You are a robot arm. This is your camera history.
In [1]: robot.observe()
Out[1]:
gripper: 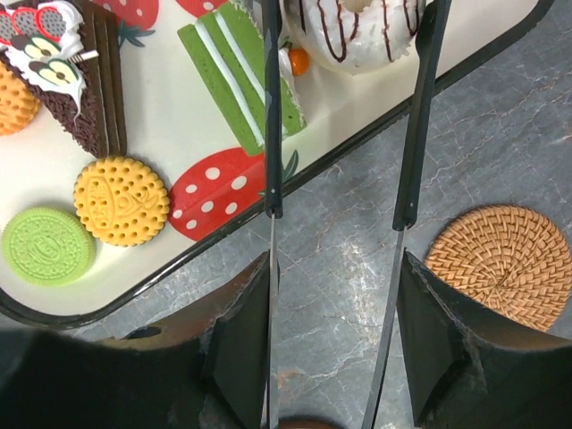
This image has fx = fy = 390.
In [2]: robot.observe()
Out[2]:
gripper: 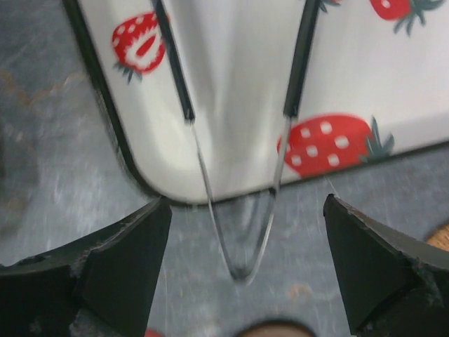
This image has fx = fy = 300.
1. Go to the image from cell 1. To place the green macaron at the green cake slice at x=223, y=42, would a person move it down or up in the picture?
Up.
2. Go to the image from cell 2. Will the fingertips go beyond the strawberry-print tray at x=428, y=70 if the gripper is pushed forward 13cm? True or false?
True.
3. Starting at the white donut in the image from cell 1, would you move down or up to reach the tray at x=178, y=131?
Down.
